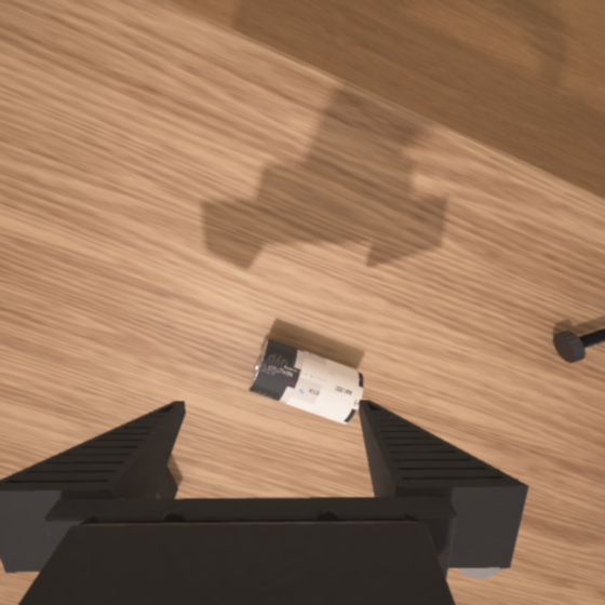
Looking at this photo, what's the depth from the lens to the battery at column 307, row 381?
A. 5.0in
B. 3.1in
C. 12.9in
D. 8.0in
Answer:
D.
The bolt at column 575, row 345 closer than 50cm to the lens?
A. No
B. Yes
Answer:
B.
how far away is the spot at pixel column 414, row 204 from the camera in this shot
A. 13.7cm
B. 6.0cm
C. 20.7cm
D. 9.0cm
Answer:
C.
